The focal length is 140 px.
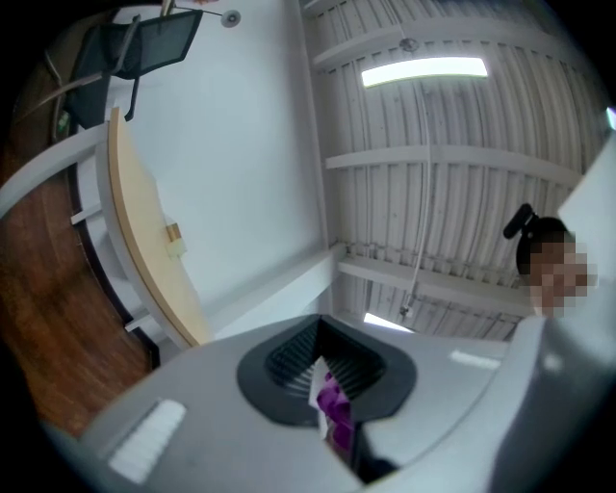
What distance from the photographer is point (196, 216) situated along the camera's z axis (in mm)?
943

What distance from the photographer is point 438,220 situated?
1.35 meters

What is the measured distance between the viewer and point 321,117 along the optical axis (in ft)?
5.06

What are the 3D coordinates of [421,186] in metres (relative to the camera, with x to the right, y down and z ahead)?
(1.205, -0.646, 1.360)

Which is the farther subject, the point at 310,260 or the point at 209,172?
the point at 310,260

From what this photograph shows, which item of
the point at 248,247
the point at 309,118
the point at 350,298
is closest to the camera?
the point at 248,247

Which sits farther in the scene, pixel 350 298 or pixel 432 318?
pixel 350 298

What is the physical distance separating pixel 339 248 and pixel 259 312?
4.624ft

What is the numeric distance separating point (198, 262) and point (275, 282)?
797mm

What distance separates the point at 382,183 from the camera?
5.379ft

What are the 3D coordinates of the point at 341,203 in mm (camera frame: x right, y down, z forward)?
(400, -598, 2118)

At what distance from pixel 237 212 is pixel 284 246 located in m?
0.66

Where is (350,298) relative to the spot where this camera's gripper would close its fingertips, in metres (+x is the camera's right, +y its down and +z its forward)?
(0.702, 1.028, 2.585)

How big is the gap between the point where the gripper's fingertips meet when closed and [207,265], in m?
1.33

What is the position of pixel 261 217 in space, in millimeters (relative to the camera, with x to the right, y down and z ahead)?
(-532, -260, 1378)

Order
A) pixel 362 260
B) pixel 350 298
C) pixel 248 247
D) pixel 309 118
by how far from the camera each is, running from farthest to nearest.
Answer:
1. pixel 350 298
2. pixel 362 260
3. pixel 309 118
4. pixel 248 247

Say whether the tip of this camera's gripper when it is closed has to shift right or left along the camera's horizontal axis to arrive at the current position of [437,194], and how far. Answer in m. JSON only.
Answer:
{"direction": "right", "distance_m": 1.348}

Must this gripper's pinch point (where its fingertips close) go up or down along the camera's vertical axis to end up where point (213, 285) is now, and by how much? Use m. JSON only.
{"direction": "down", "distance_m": 0.326}

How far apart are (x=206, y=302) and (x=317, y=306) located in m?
1.75

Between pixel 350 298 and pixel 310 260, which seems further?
pixel 350 298

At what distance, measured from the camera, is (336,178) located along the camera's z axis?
6.488ft

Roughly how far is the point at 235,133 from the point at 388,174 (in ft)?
5.57

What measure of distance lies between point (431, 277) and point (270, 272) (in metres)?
1.93

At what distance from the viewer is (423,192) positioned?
1370mm

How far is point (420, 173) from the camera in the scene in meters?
1.32

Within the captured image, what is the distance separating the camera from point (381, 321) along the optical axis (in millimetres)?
1755

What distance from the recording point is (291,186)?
5.159 feet
